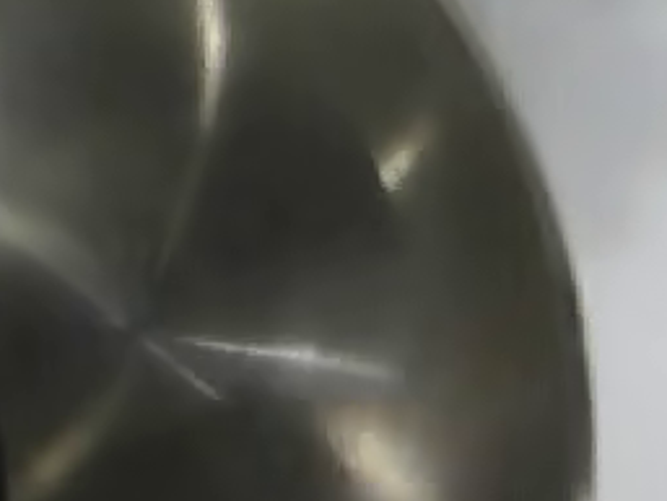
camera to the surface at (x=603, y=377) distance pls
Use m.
approximately 0.265 meters
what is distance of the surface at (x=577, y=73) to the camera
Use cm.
approximately 26.2 centimeters
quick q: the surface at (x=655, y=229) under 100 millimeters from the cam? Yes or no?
no
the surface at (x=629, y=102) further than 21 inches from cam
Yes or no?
no
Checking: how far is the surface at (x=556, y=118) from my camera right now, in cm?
approximately 26.3 centimeters
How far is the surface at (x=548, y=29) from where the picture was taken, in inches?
approximately 10.3 inches
